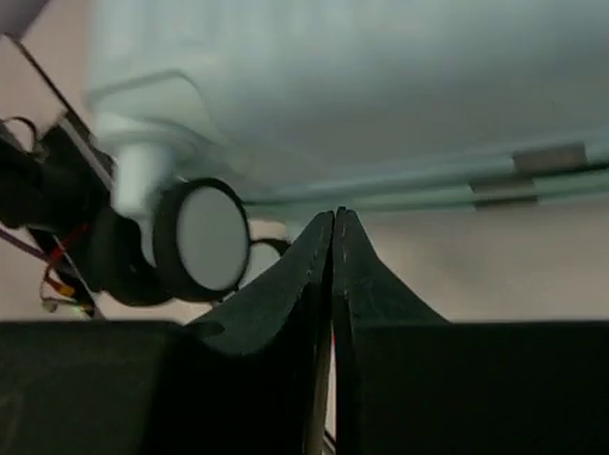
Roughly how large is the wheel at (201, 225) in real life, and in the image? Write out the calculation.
Actual span ≈ 5.0 cm
Opposite edges: (201, 180), (201, 301)
Apparent span = 301 - 180 = 121 px
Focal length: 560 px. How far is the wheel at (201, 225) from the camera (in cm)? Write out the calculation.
Distance = focal length · actual span / apparent span = 560 · 5.0 / 121 = 23.1 cm
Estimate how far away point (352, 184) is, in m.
0.266
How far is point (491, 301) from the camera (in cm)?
38.1
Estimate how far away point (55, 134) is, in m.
0.607
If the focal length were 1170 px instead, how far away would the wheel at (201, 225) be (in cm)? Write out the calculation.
Distance = focal length · actual span / apparent span = 1170 · 5.0 / 121 = 48.3 cm
